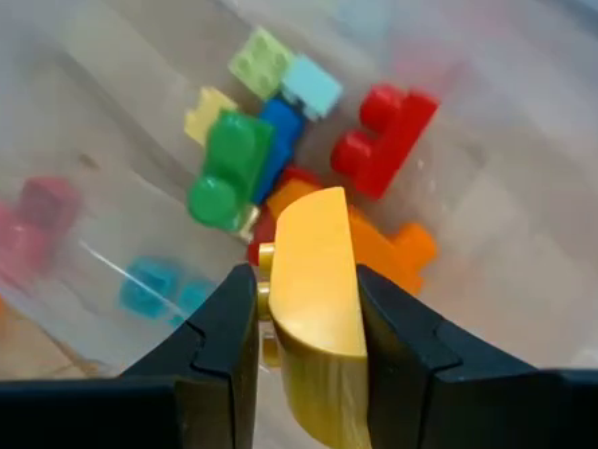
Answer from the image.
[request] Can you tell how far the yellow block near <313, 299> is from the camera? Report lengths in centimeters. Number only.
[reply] 9.4
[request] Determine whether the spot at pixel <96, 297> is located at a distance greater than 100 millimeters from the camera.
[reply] Yes.
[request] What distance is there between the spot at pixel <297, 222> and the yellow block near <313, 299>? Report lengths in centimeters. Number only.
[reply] 2.9
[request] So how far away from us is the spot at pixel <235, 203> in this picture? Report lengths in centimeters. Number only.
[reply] 22.9
